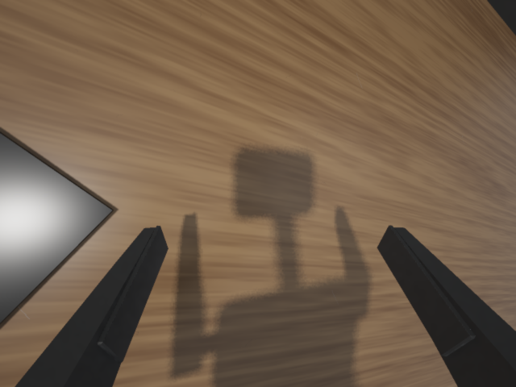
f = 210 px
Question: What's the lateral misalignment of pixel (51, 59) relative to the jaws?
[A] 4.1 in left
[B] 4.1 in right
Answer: A

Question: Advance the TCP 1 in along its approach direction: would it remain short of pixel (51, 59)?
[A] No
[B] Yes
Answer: B

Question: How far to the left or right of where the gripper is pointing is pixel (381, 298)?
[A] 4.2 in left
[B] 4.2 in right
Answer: B

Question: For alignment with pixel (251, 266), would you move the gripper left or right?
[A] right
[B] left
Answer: B

